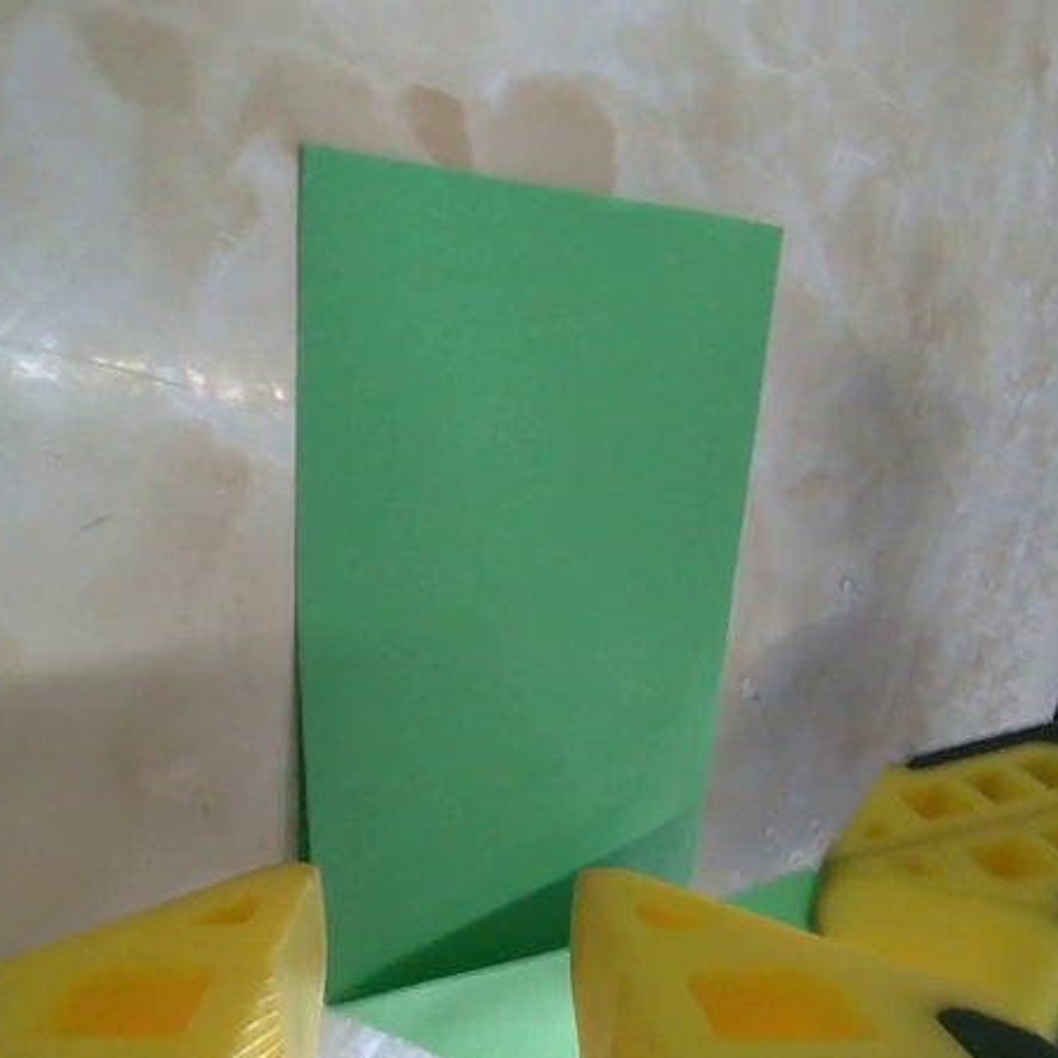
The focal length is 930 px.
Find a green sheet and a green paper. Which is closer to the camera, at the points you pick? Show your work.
Green sheet: pixel (500, 1019), depth ≈ 15.7 cm
Green paper: pixel (533, 359), depth ≈ 12.6 cm
Depths: 12.6 < 15.7
Closer to the camera: green paper
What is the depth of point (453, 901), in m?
0.140
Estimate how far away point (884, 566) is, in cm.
25.3
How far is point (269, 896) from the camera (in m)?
0.083
